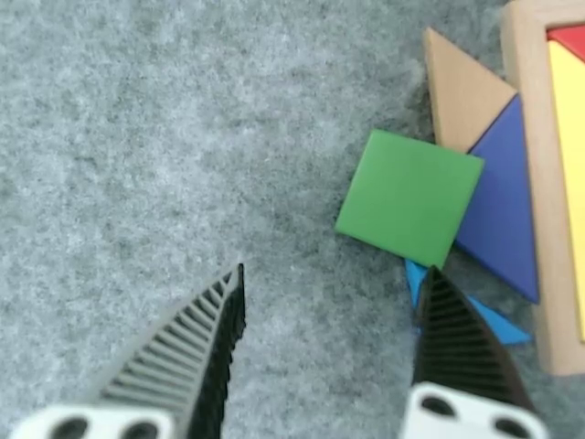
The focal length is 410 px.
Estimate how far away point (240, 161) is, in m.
0.141
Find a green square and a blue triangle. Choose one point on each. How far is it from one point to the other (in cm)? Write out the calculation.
Green square: at (413, 187), depth ~ 12.5 cm
Blue triangle: at (506, 331), depth ~ 12.8 cm
Offset in the image plane ~ 5.3 cm
Depth offset = 12.8 - 12.5 = 0.3 cm
Distance = sqrt(offset in the image plane**2 + depth offset**2) = sqrt(5.3**2 + 0.3**2) = 5.3 cm
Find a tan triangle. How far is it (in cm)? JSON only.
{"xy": [470, 95], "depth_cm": 13.0}
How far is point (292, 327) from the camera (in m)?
0.144
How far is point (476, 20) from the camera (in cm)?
13.4
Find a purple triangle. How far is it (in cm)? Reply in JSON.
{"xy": [496, 232], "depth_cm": 13.0}
